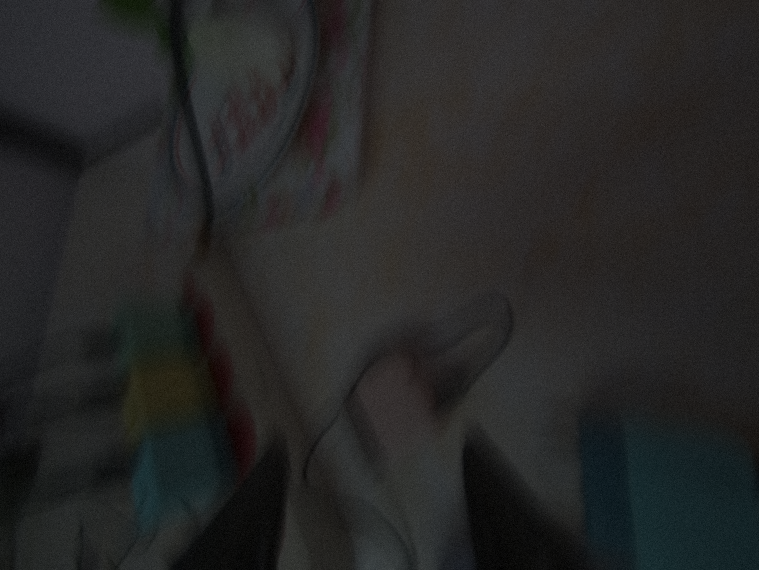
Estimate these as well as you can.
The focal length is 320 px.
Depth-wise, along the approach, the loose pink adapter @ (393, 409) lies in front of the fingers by 5 centimeters.
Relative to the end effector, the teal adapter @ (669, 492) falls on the right.
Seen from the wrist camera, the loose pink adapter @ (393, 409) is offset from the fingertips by 1 centimeter to the right.
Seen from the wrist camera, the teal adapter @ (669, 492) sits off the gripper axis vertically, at 2 centimeters down.
